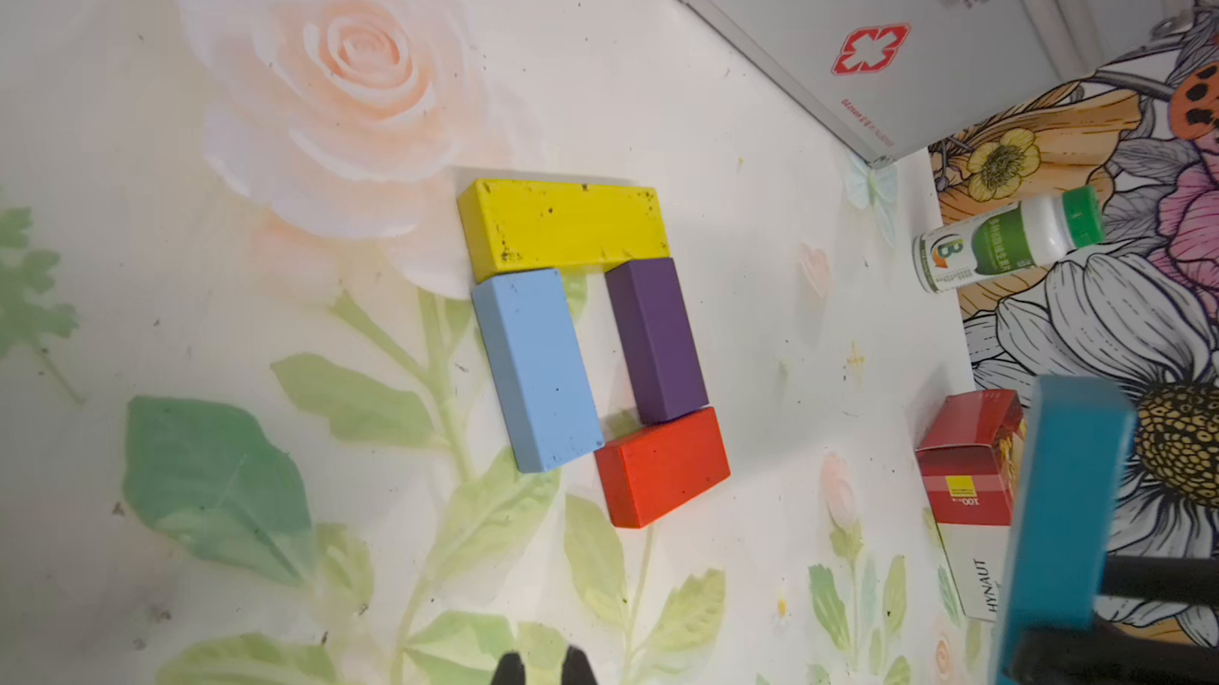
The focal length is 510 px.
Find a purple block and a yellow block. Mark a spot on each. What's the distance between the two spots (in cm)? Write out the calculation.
Purple block: pixel (647, 296), depth ≈ 20.4 cm
Yellow block: pixel (576, 227), depth ≈ 18.6 cm
Gap in the image plane ≈ 3.6 cm
Depth gap = 20.4 - 18.6 = 1.8 cm
Distance = √(gap in the image plane² + depth gap²) = √(3.6² + 1.8²) = 4.0 cm
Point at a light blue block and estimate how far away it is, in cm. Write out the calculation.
Pixel: (521, 305)
Opposite edges: (495, 380), (581, 357)
Size in pixels = √((581 - 495)² + (380 - 357)²) = 89 px
Physical size ≈ 3.1 cm
Depth = focal length × physical size / size in pixels = 510 × 3.1 / 89 = 17.8 cm
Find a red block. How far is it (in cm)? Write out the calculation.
Pixel: (666, 462)
Opposite edges: (650, 427), (677, 507)
Size in pixels = √((677 - 650)² + (507 - 427)²) = 84 px
Physical size ≈ 3.1 cm
Depth = focal length × physical size / size in pixels = 510 × 3.1 / 84 = 18.8 cm
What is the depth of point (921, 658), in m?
0.334
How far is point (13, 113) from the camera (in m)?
0.110
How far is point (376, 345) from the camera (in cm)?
15.0
